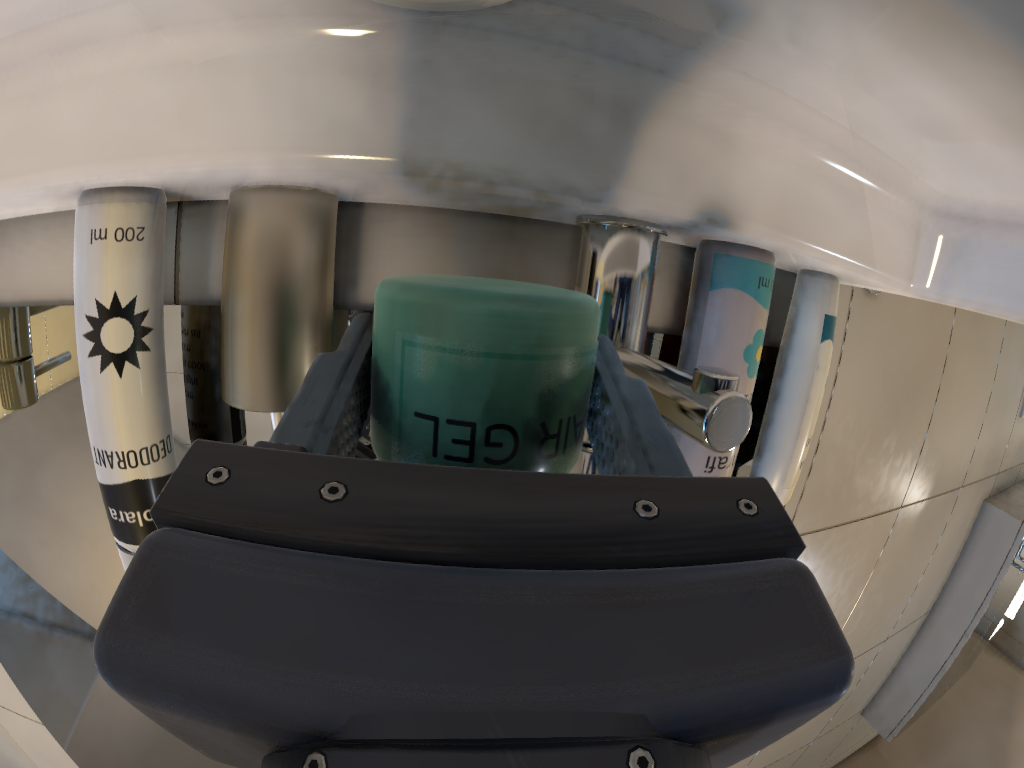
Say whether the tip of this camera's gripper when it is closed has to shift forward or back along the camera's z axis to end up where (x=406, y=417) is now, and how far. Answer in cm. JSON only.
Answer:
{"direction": "back", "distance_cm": 4.4}

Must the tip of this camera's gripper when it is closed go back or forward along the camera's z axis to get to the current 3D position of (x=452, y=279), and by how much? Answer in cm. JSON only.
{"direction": "back", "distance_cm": 2.9}

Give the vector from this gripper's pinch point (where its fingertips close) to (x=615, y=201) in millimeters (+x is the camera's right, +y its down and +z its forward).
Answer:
(56, -67, 28)

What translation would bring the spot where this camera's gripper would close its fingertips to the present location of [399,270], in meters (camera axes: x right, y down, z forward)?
(-0.063, -0.062, 0.135)

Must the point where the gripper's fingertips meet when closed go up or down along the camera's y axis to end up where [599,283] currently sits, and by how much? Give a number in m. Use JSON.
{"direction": "up", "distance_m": 0.041}

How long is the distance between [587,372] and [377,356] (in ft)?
0.191

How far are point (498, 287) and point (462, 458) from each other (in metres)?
0.044

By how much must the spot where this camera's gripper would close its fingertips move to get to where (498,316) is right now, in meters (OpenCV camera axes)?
(0.007, -0.003, -0.054)

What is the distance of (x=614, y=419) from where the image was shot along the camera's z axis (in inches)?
4.76

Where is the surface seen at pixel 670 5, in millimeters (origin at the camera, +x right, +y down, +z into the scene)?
(51, -121, 111)

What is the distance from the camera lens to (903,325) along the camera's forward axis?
43.7 centimetres

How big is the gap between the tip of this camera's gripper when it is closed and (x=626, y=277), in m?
0.114

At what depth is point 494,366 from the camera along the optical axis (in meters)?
0.111

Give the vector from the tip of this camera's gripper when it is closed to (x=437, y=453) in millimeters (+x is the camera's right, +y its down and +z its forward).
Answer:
(-8, 30, -45)

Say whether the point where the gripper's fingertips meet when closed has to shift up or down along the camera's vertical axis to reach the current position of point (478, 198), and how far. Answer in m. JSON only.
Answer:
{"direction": "up", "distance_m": 0.082}

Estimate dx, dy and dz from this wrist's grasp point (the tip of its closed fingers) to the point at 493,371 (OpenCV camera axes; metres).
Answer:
(0.006, 0.010, -0.051)

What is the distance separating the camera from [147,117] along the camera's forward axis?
0.417ft

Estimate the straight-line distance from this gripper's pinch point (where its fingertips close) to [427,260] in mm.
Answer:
160

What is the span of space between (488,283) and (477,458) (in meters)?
0.049

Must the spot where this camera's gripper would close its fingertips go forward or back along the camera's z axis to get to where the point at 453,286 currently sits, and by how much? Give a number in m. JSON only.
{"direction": "back", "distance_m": 0.050}
